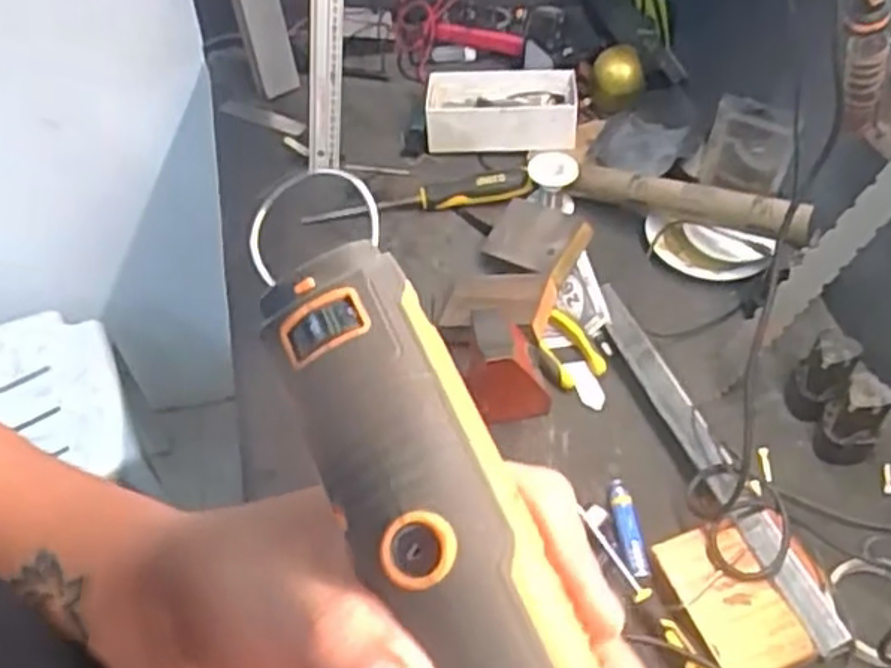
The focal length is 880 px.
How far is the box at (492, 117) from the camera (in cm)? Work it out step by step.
Opposite edges: (424, 113), (578, 110)
Real size ≈ 18.5 cm
Size in pixels = √((578 - 424)² + (113 - 110)²) = 154 px
Distance = focal length · real size / size in pixels = 880 · 18.5 / 154 = 105.7 cm
